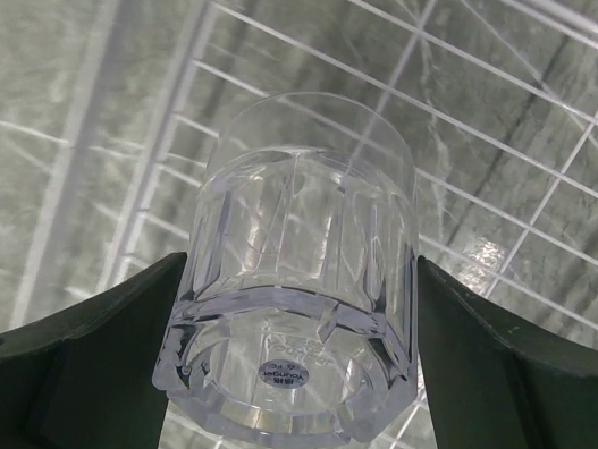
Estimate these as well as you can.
> Looking at this photo, what's the depth of pixel x=308, y=188?
Roughly 12.6 centimeters from the viewpoint.
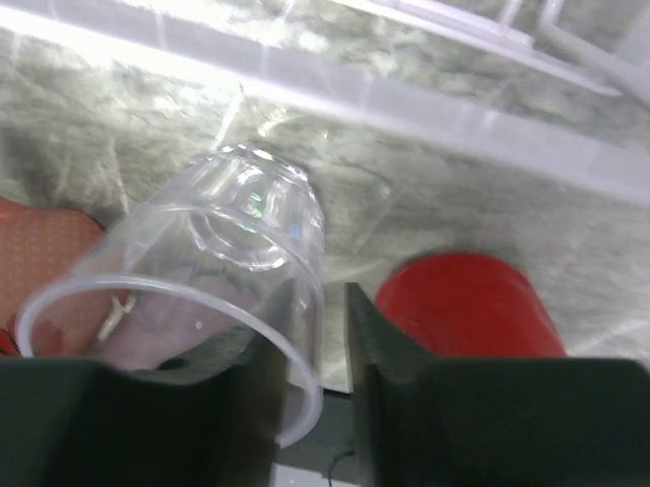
> Looking at this photo, what's the depth of pixel x=217, y=188?
Roughly 14.9 centimeters from the viewpoint.
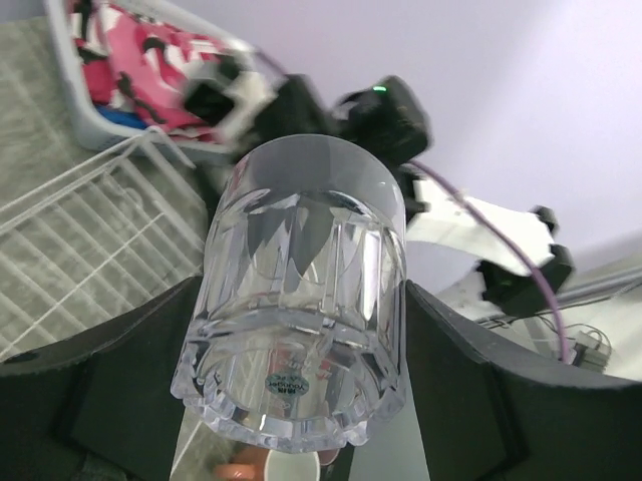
> Looking at this photo, what's the depth of pixel x=488, y=61?
Roughly 68.0 centimeters from the viewpoint.
